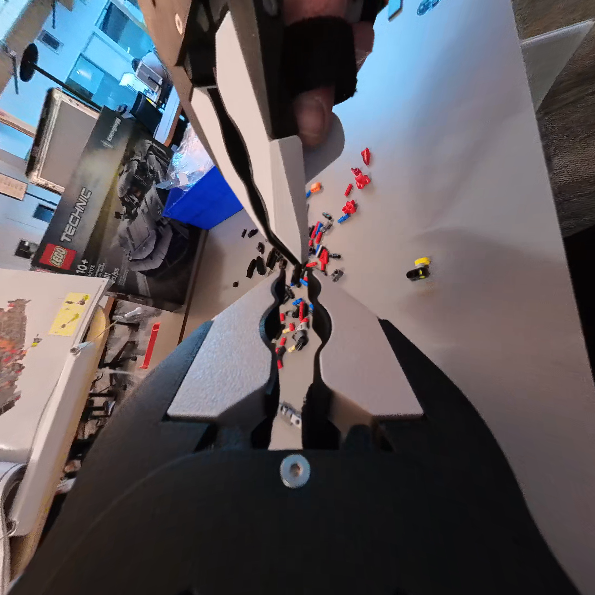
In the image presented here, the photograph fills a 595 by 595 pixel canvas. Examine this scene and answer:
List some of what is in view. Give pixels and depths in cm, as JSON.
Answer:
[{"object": "pin", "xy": [295, 274], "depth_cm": 16.6}, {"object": "blue bin", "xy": [203, 200], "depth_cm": 48.6}]

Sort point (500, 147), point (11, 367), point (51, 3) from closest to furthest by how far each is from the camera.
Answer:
point (500, 147), point (11, 367), point (51, 3)

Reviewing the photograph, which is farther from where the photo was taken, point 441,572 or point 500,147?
point 500,147

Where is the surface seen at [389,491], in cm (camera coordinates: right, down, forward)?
(1.7, 3.6, 4.6)

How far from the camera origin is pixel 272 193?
0.117 metres

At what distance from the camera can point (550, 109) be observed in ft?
2.773

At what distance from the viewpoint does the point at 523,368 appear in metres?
0.156

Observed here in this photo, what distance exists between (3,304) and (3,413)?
157 millimetres

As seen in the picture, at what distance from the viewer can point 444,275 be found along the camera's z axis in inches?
8.06

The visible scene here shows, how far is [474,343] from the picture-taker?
178 millimetres

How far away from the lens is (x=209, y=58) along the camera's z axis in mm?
120

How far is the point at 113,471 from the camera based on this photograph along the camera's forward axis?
0.053 m

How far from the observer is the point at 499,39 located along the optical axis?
9.03 inches

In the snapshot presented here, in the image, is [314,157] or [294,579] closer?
[294,579]

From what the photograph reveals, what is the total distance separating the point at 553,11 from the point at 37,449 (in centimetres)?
186.3

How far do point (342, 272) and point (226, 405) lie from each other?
0.762 ft

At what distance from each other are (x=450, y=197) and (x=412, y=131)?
0.104 m

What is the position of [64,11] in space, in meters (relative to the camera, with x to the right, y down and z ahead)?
(-4.500, -5.536, 4.823)
